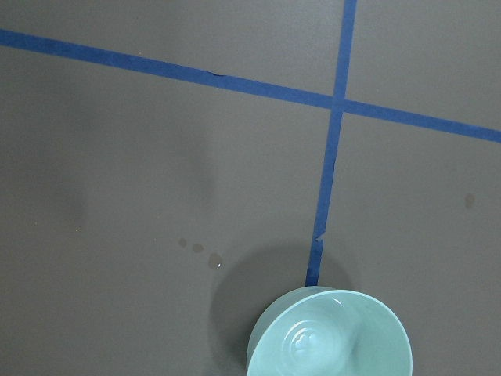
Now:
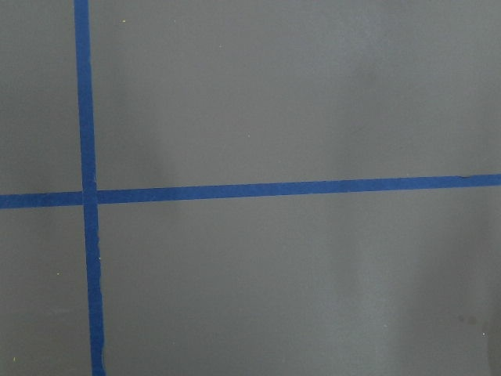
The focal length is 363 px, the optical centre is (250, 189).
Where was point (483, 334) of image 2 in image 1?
[212, 268]
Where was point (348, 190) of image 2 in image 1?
[59, 56]
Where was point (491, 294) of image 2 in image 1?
[231, 224]
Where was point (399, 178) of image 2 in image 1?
[131, 58]
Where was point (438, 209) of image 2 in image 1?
[177, 107]
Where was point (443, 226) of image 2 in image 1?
[180, 129]
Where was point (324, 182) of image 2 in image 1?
[27, 39]
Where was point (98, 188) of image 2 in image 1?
out of view
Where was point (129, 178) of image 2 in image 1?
out of view
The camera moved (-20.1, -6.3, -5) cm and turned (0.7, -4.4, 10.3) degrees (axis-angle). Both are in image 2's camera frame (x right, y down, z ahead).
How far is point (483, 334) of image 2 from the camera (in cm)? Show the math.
In image 1: (212, 268)
Lens distortion: small
With the camera's turn undone = (212, 268) rotated by (-0.7, 4.4, -10.3) degrees = (255, 275)
Parallax in x = 255 - 483 = -228 px
Pixels from centre = 255 - 250 = 5 px
Depth = (focal length * move right - pixels from centre * move ahead) / parallax = (363 * (-20.1) - 5 * (-5)) / (-228) = (-7296.3 - (-25)) / (-228) = -7271.3 / (-228) = 31.9 cm
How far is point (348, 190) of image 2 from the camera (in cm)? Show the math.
In image 1: (59, 56)
Lens distortion: small
With the camera's turn undone = (59, 56) rotated by (-0.7, 4.4, -10.3) degrees = (75, 98)
Parallax in x = 75 - 348 = -273 px
Pixels from centre = 75 - 250 = -175 px
Depth = (focal length * move right - pixels from centre * move ahead) / parallax = (363 * (-20.1) - (-175) * (-5)) / (-273) = (-7296.3 - 875) / (-273) = -8171.3 / (-273) = 29.9 cm
